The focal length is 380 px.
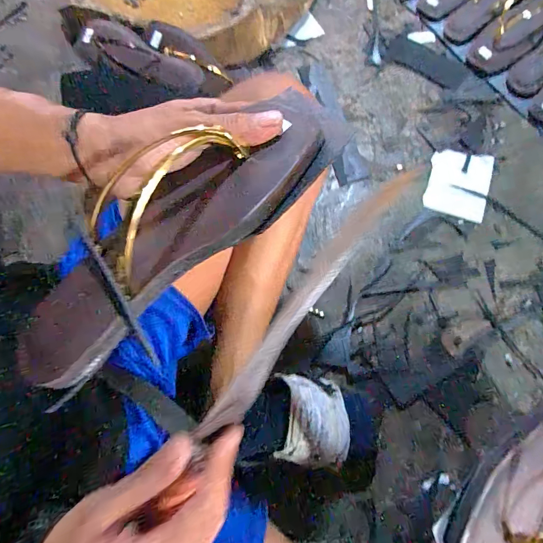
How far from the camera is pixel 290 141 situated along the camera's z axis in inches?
9.37

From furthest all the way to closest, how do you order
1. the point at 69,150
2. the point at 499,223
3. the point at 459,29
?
the point at 459,29, the point at 499,223, the point at 69,150

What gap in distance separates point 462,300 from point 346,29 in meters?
0.602

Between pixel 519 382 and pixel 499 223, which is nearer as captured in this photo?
pixel 519 382

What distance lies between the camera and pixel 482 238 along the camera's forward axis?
58.4 cm

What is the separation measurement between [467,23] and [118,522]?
2.970 ft

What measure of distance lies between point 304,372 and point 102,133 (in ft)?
1.344

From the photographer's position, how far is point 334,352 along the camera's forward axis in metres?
0.556

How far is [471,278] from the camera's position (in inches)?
22.63

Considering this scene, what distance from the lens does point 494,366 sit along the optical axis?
0.538m

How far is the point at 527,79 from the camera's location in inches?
24.46

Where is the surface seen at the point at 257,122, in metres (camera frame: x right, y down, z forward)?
(-0.008, -0.098, 0.239)

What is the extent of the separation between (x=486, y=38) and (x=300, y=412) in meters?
0.742

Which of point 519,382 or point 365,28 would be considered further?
point 365,28

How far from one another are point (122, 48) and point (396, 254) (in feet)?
1.792

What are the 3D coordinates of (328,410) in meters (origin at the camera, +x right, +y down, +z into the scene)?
(0.072, 0.169, 0.477)

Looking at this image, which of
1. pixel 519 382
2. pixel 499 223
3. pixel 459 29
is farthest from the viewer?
pixel 459 29

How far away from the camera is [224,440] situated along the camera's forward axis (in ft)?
0.849

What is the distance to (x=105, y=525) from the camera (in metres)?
0.237

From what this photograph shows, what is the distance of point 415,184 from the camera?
62.1cm

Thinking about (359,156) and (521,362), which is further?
(359,156)

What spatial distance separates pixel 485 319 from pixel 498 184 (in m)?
0.232

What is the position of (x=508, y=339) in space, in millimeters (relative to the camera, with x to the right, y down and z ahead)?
(356, 101, 547)
